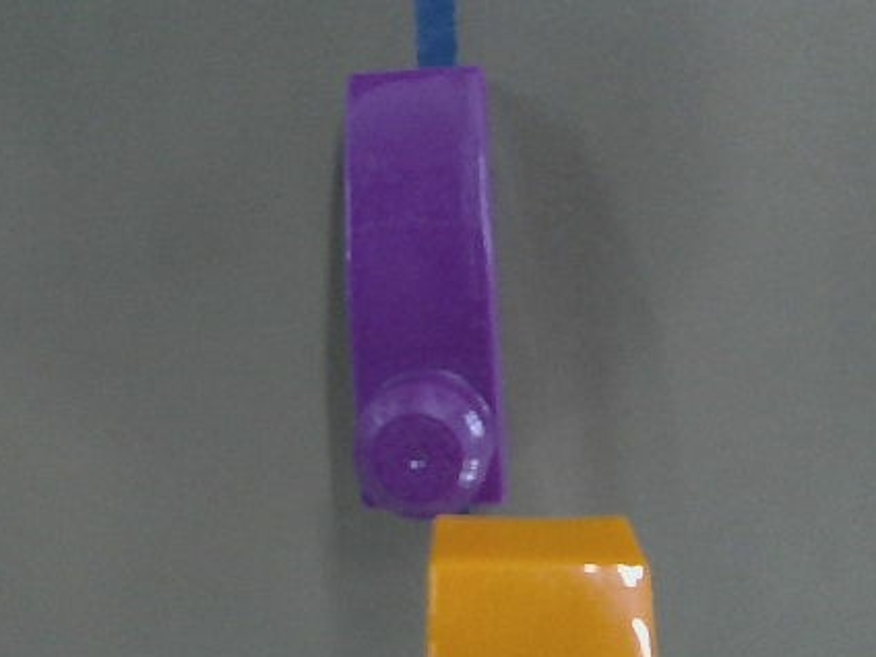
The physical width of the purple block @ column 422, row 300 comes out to 3.0 centimeters.
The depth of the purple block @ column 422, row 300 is 19.8 centimeters.
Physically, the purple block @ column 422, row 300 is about 9.4 centimeters in length.
